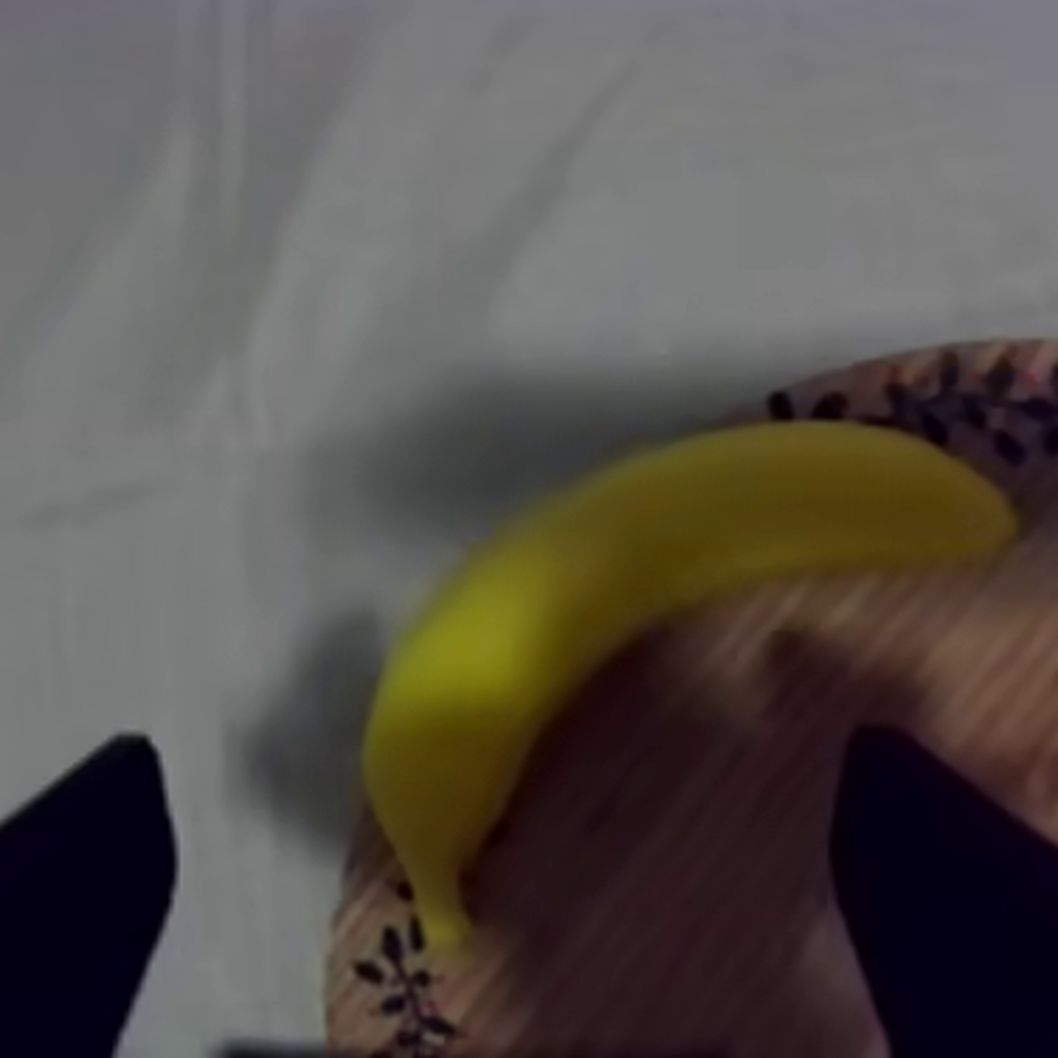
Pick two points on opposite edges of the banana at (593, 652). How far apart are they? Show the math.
Real size ≈ 13.0 cm
Endpoints: (376, 811), (897, 431)
Size in pixels = √((897 - 376)² + (811 - 431)²) = 645 px
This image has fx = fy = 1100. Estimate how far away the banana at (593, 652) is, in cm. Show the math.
Distance = focal length × real size / size in pixels = 1100 × 13.0 / 645 = 22.2 cm
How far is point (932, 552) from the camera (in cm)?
21.1
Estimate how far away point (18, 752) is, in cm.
28.7
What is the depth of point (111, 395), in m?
0.290
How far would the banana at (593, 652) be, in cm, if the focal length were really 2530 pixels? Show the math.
Distance = focal length × real size / size in pixels = 2530 × 13.0 / 645 = 51.0 cm
